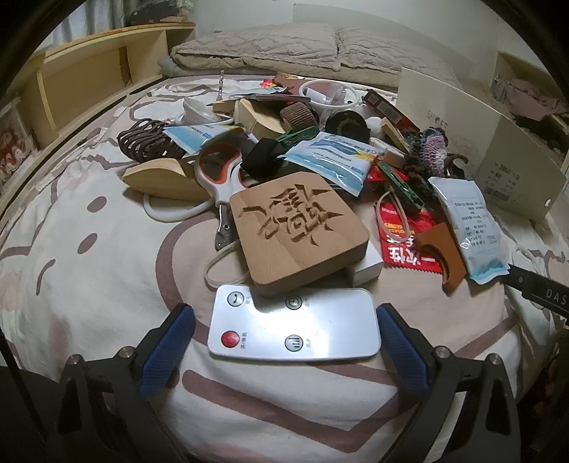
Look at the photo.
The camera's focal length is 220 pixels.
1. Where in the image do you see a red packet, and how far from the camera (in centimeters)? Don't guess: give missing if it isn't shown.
405,232, 14 cm
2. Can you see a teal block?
No.
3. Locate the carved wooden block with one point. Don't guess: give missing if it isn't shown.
299,228
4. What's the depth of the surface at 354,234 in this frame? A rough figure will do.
10 cm.
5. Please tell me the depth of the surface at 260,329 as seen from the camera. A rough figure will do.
Depth: 9 cm.
